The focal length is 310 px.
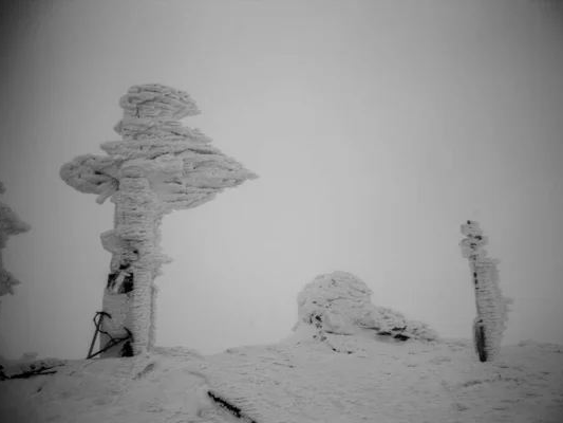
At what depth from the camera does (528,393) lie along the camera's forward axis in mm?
8035

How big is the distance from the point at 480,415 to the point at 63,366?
36.5ft

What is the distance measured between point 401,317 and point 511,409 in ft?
26.6

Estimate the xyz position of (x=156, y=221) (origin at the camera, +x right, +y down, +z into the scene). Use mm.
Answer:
(-5492, 430, 13743)

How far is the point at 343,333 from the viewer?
1444cm

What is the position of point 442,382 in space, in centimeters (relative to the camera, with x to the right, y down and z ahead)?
(496, 526, 924)

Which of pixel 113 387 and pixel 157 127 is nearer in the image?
pixel 113 387

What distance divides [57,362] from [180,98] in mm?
10731

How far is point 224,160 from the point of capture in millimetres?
13832

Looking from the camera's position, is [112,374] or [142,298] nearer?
[112,374]

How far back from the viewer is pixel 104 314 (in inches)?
457

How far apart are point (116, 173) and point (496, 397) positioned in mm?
15211

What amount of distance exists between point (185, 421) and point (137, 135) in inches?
431

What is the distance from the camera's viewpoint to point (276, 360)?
1105 cm

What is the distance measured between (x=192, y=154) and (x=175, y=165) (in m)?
1.03

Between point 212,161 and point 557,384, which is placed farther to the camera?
point 212,161

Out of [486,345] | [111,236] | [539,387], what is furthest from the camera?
[111,236]

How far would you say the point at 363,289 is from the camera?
55.4 feet

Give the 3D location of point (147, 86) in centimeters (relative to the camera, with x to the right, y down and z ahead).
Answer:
(-582, -546, 1354)

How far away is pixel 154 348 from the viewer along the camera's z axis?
12734mm

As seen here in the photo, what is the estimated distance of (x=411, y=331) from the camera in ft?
48.7

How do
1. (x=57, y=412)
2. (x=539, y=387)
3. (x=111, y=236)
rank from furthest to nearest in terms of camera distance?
(x=111, y=236) > (x=539, y=387) > (x=57, y=412)

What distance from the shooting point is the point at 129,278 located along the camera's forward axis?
12016 mm
